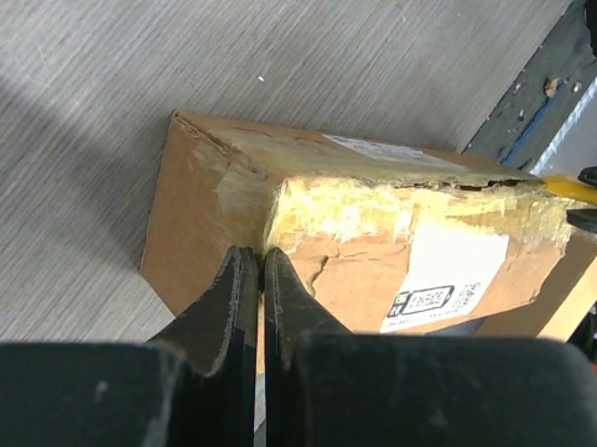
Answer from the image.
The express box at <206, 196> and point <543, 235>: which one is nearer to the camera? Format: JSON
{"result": "express box at <206, 196>"}
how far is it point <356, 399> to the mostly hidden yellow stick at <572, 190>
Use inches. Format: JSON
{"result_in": 9.3}
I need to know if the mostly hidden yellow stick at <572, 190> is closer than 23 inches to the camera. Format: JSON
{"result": true}
